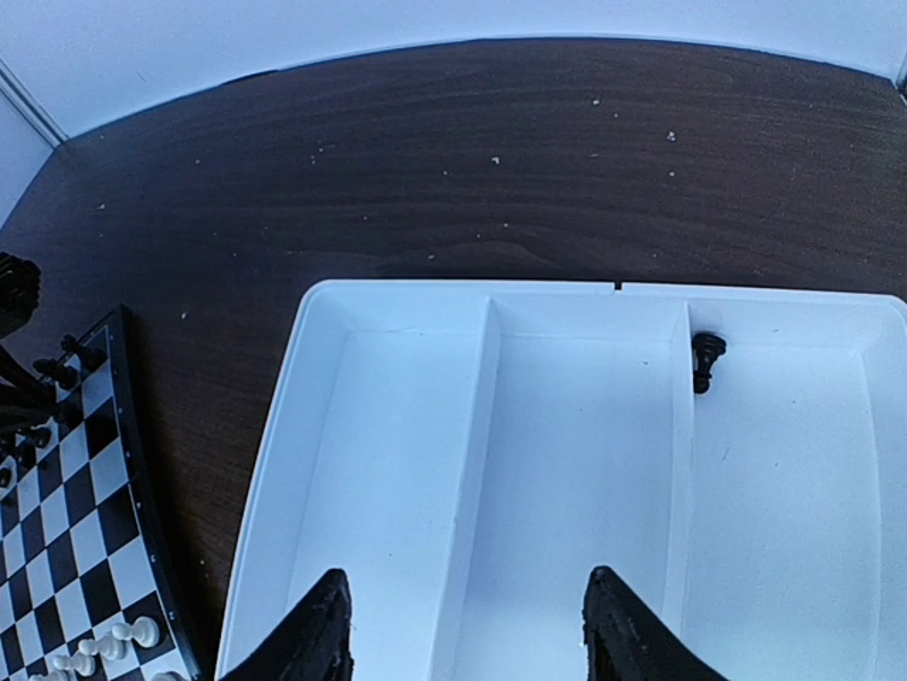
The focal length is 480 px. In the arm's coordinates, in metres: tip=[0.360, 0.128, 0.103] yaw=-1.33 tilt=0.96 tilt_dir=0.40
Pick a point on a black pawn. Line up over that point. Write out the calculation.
Black pawn: at (710, 346)
Going straight down, the gripper lands at: (519, 590)
Error right in the image ≈ 0.089 m
Error up in the image ≈ 0.090 m
Image right, in the arm's axes = (cos(yaw), sin(yaw)) = (cos(-1.33), sin(-1.33)) = (0.238, -0.971)
Image up, in the arm's axes = (-sin(yaw), cos(yaw)) = (0.971, 0.238)
Move = error right × image right + error up × image up = 0.089 × (0.238, -0.971) + 0.090 × (0.971, 0.238) = (0.109, -0.065) m
New position = tip + move = (0.360, 0.128) + (0.109, -0.065) = (0.469, 0.063) m
Distance to move = √(0.109² + (-0.065)²) = 0.127 m
Lined up before the move (within 0.02 m)? 0.127 ≥ 0.02, so no
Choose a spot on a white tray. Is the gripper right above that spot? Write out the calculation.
White tray: at (476, 443)
Going straight down, the gripper lands at: (519, 590)
Error right in the image ≈ -0.013 m
Error up in the image ≈ 0.060 m
Image right, in the arm's axes = (cos(yaw), sin(yaw)) = (cos(-1.33), sin(-1.33)) = (0.238, -0.971)
Image up, in the arm's axes = (-sin(yaw), cos(yaw)) = (0.971, 0.238)
Move = error right × image right + error up × image up = -0.013 × (0.238, -0.971) + 0.060 × (0.971, 0.238) = (0.055, 0.027) m
New position = tip + move = (0.360, 0.128) + (0.055, 0.027) = (0.415, 0.155) m
Distance to move = √(0.055² + 0.027²) = 0.061 m
Lined up (within 0.02 m)? 0.061 ≥ 0.02, so no
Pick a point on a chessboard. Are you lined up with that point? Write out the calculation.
Chessboard: at (87, 568)
Going straight down, the gripper lands at: (519, 590)
Error right in the image ≈ -0.237 m
Error up in the image ≈ -0.012 m (as if seen from straight overhead; perspective puts the point's pixel above the landing spot)
Image right, in the arm's axes = (cos(yaw), sin(yaw)) = (cos(-1.33), sin(-1.33)) = (0.238, -0.971)
Image up, in the arm's axes = (-sin(yaw), cos(yaw)) = (0.971, 0.238)
Move = error right × image right + error up × image up = -0.237 × (0.238, -0.971) + (-0.012) × (0.971, 0.238) = (-0.068, 0.227) m
New position = tip + move = (0.360, 0.128) + (-0.068, 0.227) = (0.292, 0.355) m
Distance to move = √((-0.068)² + 0.227²) = 0.237 m
Lined up (within 0.02 m)? 0.237 ≥ 0.02, so no
